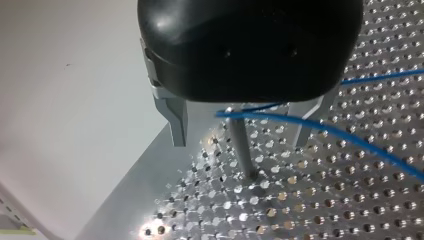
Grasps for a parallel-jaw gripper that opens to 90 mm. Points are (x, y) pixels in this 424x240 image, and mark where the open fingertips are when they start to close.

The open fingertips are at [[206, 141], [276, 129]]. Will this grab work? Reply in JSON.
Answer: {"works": true}

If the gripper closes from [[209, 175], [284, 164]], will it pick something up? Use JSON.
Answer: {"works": false, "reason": "misses"}

